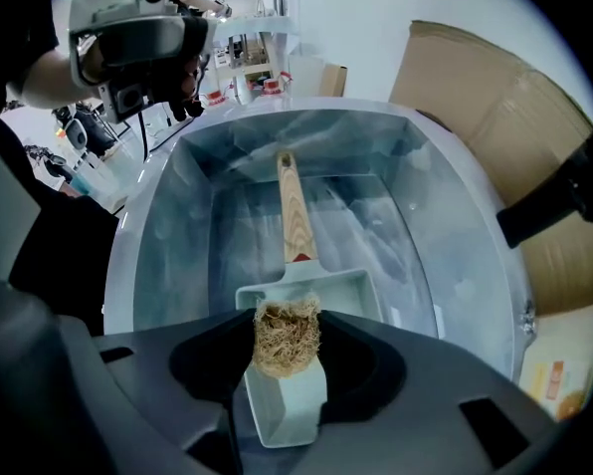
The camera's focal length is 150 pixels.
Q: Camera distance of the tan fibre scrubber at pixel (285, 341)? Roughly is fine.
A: 84 mm.
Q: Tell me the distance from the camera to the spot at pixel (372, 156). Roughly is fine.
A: 238 mm.
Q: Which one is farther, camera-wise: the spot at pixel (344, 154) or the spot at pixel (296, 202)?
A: The spot at pixel (344, 154).
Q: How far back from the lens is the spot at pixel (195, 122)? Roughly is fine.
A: 152 mm.
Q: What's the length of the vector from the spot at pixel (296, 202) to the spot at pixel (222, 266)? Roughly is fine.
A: 134 mm.
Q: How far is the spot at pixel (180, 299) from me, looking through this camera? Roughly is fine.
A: 123 mm.
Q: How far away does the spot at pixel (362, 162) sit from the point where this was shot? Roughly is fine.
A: 250 mm.
